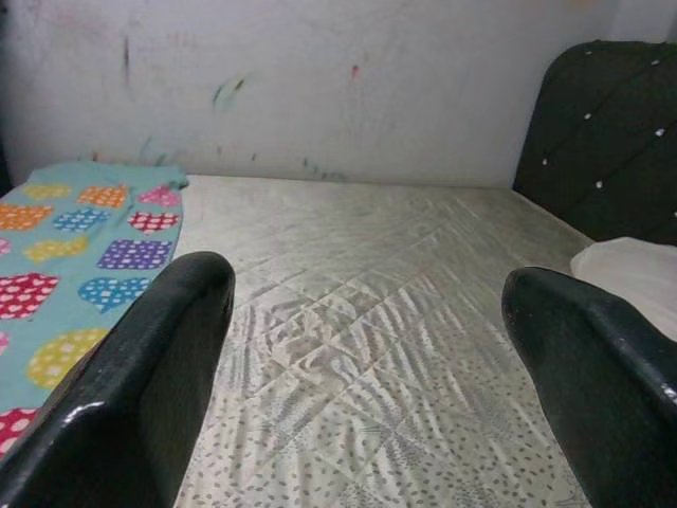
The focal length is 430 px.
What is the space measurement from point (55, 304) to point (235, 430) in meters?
0.420

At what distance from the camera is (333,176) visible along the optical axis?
1529mm

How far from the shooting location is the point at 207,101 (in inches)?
53.47

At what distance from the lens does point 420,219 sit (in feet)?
4.182

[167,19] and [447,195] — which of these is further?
[447,195]

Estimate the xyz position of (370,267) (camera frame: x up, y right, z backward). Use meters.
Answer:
(-0.032, 0.064, -0.974)

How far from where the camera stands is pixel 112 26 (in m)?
1.229

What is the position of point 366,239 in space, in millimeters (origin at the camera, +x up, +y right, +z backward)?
(34, 61, -1103)

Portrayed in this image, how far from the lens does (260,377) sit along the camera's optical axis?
633 mm

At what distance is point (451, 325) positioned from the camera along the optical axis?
2.633 ft

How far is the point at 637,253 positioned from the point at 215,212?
99.6 centimetres

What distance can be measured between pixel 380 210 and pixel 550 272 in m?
1.229

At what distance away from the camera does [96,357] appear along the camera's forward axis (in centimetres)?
6.3

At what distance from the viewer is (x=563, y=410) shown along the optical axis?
3.12 inches

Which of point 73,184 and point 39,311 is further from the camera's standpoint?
point 73,184

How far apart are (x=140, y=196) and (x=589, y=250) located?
1.151 metres
